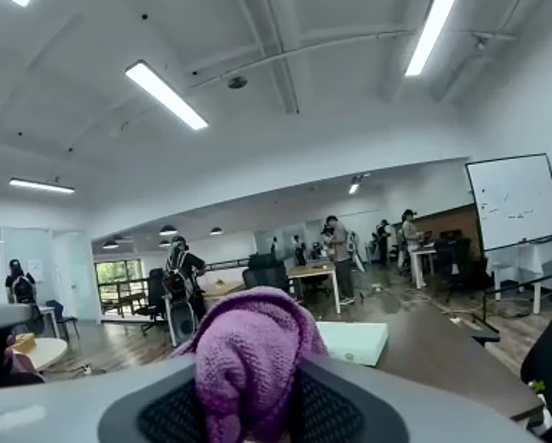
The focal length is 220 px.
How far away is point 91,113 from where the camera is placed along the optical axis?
103.81 inches

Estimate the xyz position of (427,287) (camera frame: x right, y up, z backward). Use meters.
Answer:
(2.799, -1.151, -3.467)

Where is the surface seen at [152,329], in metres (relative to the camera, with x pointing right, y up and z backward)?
(-2.381, -2.054, -3.480)

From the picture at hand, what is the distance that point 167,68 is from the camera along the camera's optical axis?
2.372m

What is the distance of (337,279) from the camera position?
12.467 ft

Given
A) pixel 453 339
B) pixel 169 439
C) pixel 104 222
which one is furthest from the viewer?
pixel 104 222

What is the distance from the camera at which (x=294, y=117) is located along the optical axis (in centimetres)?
354.6

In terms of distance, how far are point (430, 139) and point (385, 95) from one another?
99.8cm

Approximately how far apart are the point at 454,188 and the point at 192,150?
16.085ft

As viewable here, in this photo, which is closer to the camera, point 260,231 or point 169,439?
point 169,439

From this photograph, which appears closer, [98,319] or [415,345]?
[415,345]

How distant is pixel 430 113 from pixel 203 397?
4386mm

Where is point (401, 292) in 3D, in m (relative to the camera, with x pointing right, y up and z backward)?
(2.325, -1.249, -3.594)

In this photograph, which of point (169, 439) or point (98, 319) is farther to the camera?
point (98, 319)

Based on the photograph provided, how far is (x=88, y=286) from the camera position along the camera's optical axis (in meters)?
4.068

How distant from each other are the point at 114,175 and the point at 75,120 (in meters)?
1.793

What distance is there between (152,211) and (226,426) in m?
4.686

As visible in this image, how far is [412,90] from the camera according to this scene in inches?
117.69

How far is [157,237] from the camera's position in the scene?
484.3 cm

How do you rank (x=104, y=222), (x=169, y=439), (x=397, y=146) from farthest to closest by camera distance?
(x=104, y=222) > (x=397, y=146) > (x=169, y=439)

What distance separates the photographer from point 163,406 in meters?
0.051

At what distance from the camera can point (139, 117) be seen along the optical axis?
7.754ft

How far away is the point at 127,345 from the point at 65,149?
3887 millimetres
